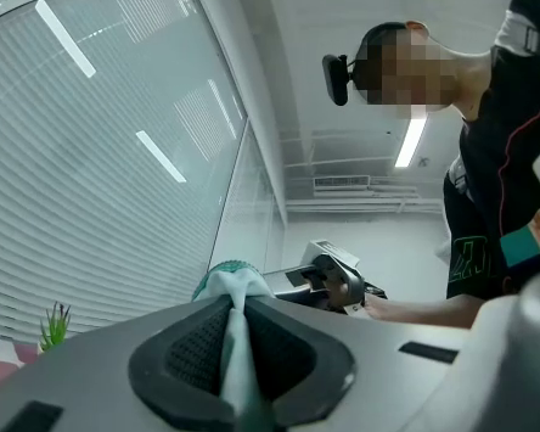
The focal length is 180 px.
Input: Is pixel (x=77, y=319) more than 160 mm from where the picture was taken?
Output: Yes.
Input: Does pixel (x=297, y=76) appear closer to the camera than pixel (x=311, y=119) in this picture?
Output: Yes.
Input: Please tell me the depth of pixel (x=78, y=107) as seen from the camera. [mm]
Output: 238
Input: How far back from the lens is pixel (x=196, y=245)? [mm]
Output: 738
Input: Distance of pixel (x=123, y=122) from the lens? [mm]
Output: 373
